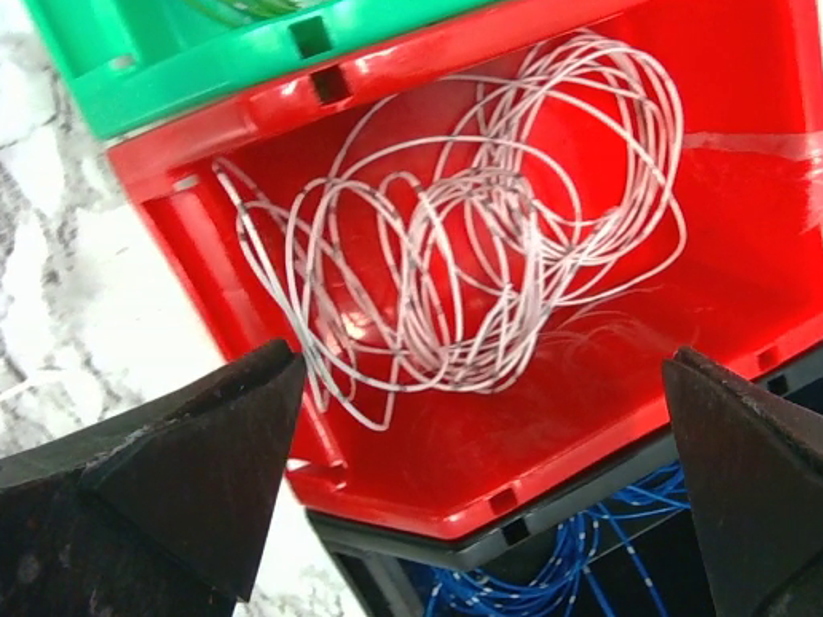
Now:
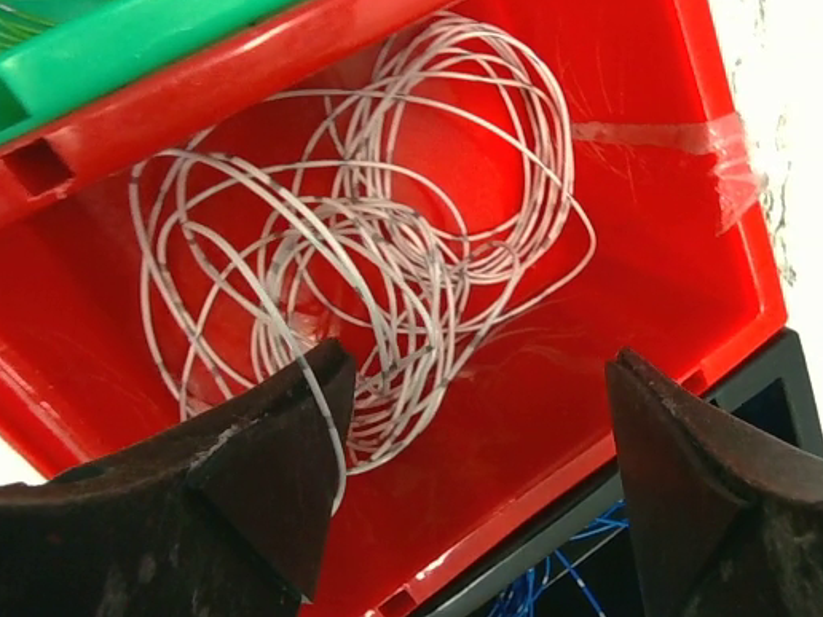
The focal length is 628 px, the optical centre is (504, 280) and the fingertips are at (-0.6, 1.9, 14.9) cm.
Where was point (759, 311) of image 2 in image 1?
out of view
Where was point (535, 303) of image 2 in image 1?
[623, 289]
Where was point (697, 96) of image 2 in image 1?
[801, 111]
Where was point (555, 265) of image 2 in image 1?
[646, 257]
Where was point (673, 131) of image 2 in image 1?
[776, 140]
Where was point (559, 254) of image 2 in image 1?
[650, 248]
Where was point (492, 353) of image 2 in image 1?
[581, 325]
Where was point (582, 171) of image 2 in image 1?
[682, 176]
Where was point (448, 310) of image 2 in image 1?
[548, 283]
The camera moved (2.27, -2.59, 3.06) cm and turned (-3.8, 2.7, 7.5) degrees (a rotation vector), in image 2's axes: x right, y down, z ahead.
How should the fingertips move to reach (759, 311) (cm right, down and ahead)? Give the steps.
Same point in image 1: out of view, so can't triangulate
Depth ≈ 16.3 cm
Right of the camera = (x - centre x) * depth / focal length = (759 - 504) * 16.3 / 628 = 6.6 cm
Down from the camera = (y - centre y) * depth / focal length = (311 - 280) * 16.3 / 628 = 0.8 cm
From the fingertips = (right, down, depth) - fingertips = (6.6, 0.8, 16.3) - (-0.6, 1.9, 14.9) = (7.2, -1.1, 1.4) cm
If I closed now, would that point be between the fingertips? no
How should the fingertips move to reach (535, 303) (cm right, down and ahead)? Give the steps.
Same point in image 1: (623, 289)
Lens distortion: small
Without the rotation = (623, 289) rotated by (3.8, -2.7, -7.5) degrees = (590, 234)
Disparity in y = 234 - 303 = -69 px
Pixels from centre = 234 - 280 = -46 px
Depth = (focal length * move down - pixels from centre * move ahead) / disparity = (628 * (-2.59) - (-46) * 3.06) / (-69) = (-1626.52 - (-140.76)) / (-69) = -1485.76 / (-69) = 21.5 cm
Right of the camera = (x - centre x) * depth / focal length = (535 - 504) * 21.5 / 628 = 1.1 cm
Down from the camera = (y - centre y) * depth / focal length = (303 - 280) * 21.5 / 628 = 0.8 cm
From the fingertips = (right, down, depth) - fingertips = (1.1, 0.8, 21.5) - (-0.6, 1.9, 14.9) = (1.7, -1.1, 6.6) cm
If I closed now, would that point be between the fingertips? no
